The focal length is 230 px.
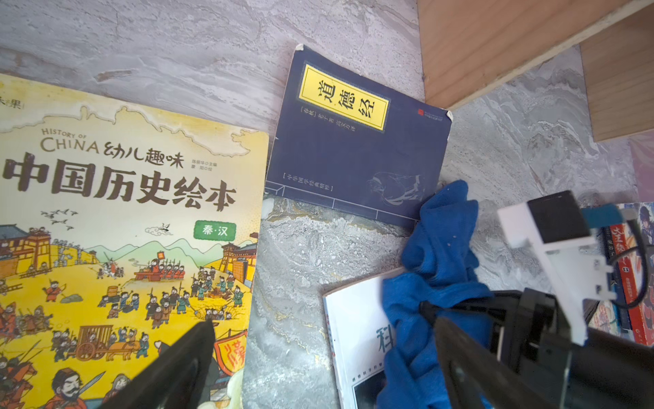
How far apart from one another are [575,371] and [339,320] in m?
0.161

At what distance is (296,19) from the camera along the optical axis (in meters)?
0.235

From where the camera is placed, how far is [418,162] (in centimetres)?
25.1

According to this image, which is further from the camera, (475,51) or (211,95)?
(475,51)

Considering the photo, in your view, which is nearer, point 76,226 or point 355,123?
point 76,226

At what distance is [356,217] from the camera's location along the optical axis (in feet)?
0.774

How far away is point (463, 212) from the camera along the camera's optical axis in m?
0.233

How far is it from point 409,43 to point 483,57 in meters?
0.098

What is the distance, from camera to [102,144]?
16.7 centimetres

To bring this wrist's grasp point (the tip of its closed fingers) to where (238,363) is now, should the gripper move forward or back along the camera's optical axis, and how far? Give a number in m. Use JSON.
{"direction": "forward", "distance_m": 0.081}

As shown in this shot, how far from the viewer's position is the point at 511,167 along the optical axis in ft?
1.064

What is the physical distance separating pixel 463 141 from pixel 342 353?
0.275 m

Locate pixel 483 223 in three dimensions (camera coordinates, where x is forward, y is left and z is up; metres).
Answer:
(0.294, -0.204, -0.027)

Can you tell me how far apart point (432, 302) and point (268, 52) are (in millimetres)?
267

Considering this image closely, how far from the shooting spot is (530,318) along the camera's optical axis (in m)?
0.159

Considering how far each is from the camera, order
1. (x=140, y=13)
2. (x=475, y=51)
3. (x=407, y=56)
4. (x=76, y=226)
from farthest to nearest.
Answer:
(x=407, y=56), (x=475, y=51), (x=140, y=13), (x=76, y=226)

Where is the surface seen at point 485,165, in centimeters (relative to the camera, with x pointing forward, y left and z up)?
(30.6, -21.4, 4.4)

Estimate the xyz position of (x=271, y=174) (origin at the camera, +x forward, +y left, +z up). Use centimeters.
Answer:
(20.3, 4.7, 2.2)

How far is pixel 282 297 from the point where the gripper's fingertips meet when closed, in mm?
118

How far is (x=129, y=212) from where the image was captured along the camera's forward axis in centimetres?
16.8

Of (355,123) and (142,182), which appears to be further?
(355,123)

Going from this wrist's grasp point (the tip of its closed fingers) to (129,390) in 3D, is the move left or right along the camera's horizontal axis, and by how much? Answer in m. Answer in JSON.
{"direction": "left", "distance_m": 0.053}

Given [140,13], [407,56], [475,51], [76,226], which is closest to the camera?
[76,226]

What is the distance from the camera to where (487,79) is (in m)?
0.214

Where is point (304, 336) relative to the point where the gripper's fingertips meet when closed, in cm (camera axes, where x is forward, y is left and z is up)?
(11.1, 1.8, -6.3)

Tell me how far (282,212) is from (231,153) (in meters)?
0.065

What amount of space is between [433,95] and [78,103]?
32.9 cm
